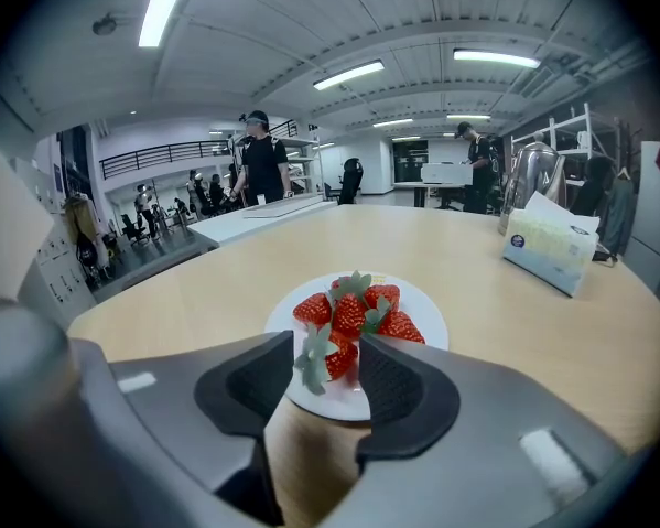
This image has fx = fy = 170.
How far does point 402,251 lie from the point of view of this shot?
about 0.257 metres
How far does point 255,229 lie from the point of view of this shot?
about 0.506 metres
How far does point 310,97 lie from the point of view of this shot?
about 2.709 metres
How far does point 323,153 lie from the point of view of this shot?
about 5.031 metres
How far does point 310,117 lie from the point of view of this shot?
about 3.500 metres
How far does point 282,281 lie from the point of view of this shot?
about 0.224 metres
